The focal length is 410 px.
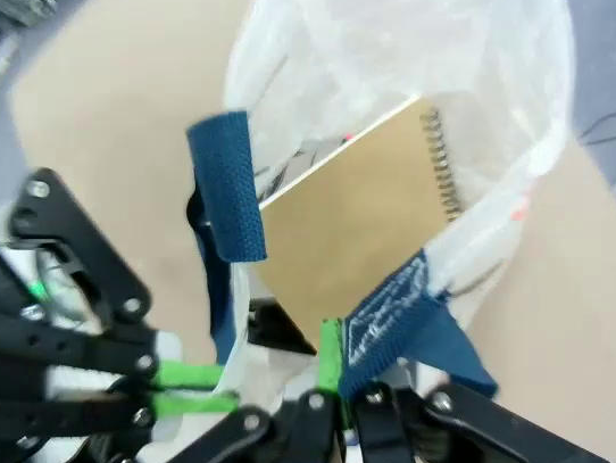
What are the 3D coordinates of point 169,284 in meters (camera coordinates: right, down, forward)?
(-0.155, 0.060, 0.447)

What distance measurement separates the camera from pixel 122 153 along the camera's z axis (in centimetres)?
46.5

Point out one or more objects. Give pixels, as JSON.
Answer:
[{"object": "spiral notebook", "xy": [349, 222]}]

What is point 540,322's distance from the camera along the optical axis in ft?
1.218

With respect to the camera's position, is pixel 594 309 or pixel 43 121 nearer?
pixel 594 309

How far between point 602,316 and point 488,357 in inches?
5.45

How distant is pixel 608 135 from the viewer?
1117mm

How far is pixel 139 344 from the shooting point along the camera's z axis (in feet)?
0.375

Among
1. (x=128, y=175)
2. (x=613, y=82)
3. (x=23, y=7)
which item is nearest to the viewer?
(x=128, y=175)

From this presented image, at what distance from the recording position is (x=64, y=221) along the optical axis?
0.099 m

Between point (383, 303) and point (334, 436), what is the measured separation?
0.132ft

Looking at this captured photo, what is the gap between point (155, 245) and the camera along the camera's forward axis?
45.2cm

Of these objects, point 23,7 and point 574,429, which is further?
point 23,7

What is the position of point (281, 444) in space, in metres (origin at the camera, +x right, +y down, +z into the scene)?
(-0.006, 0.053, 0.094)

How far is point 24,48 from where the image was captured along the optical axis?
163.0 centimetres

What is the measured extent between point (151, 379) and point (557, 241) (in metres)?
0.396

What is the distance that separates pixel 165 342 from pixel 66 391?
39 millimetres

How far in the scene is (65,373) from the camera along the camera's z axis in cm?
9.4
